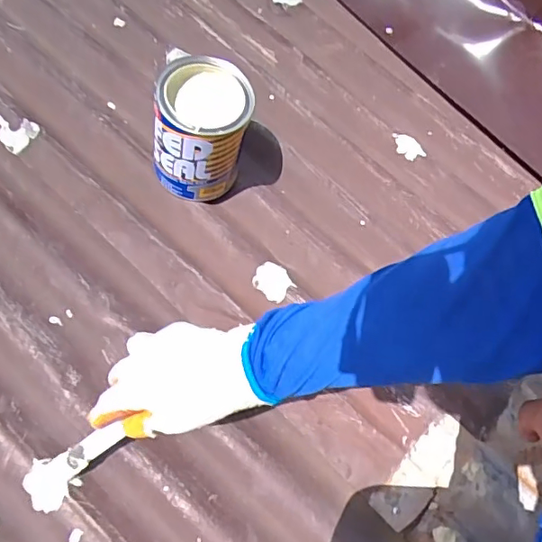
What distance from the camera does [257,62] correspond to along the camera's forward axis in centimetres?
77.0

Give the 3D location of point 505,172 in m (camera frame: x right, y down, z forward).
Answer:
(0.343, -0.144, 0.780)

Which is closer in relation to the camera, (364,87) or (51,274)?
(51,274)

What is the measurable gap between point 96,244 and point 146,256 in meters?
0.061

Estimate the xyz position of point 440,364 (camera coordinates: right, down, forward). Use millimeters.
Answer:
(108, 59, 338)

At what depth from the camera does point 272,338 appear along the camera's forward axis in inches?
15.52

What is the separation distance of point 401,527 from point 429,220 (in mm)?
379

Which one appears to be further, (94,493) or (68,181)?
(68,181)

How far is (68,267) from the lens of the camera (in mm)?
609

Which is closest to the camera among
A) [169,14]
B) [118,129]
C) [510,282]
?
[510,282]

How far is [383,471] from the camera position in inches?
22.88

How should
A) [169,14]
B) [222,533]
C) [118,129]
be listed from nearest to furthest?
[222,533]
[118,129]
[169,14]

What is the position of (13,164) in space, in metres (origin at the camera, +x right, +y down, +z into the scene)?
(-0.309, -0.128, 0.641)

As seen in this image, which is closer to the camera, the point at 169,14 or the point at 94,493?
the point at 94,493

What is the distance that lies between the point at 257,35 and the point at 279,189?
26.8 cm

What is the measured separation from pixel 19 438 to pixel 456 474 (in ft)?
1.508

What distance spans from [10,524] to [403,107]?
72.6 centimetres

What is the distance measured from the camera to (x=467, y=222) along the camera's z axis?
739mm

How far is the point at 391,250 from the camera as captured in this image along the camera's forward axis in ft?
2.245

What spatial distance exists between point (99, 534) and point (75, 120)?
47.8 cm

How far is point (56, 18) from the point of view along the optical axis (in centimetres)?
72.1

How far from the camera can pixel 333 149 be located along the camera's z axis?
0.731 m

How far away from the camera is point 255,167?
2.275 ft
